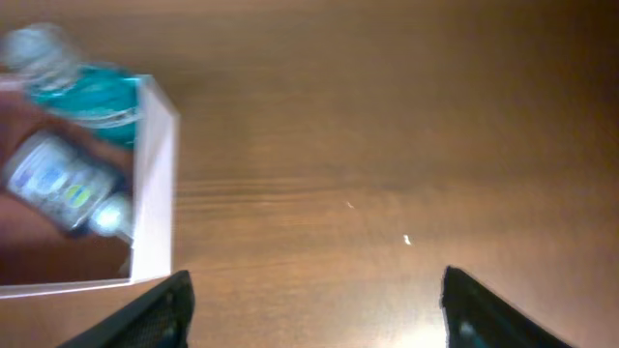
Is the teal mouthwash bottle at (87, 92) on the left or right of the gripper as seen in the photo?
Left.
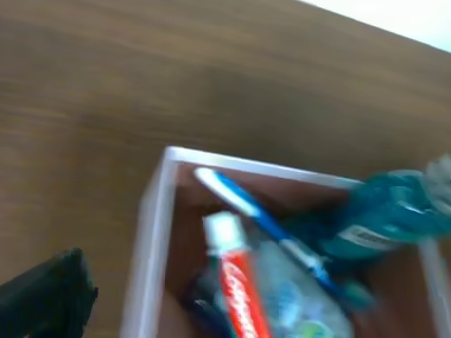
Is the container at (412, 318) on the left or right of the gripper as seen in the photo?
Right.
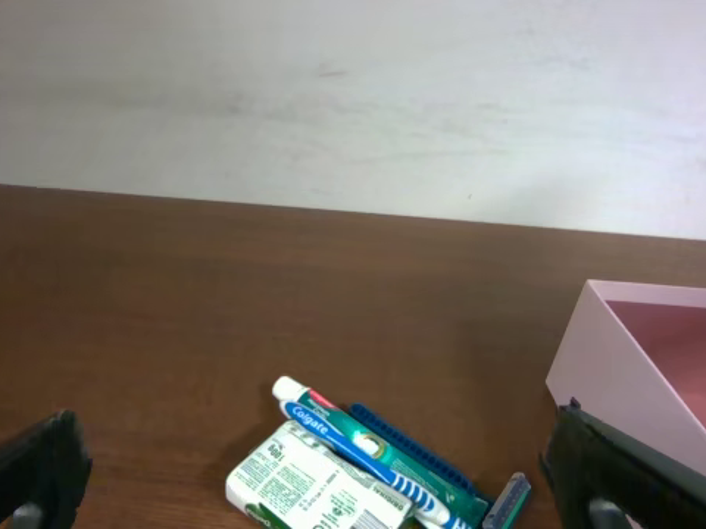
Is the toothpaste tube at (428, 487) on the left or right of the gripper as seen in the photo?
Right.
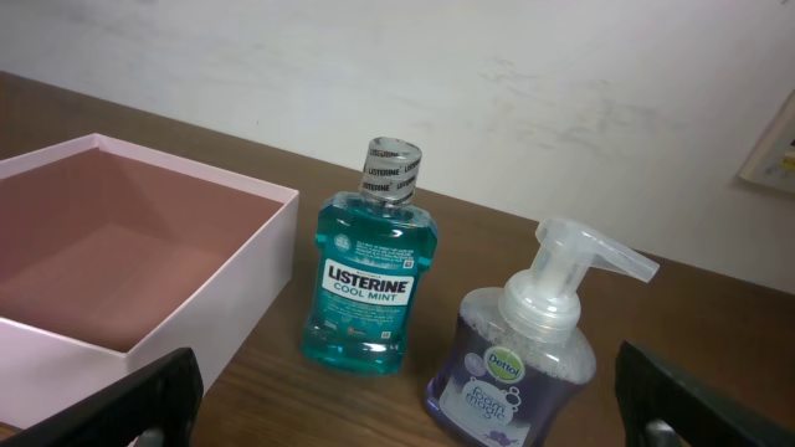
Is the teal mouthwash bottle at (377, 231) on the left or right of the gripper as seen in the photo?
Left.
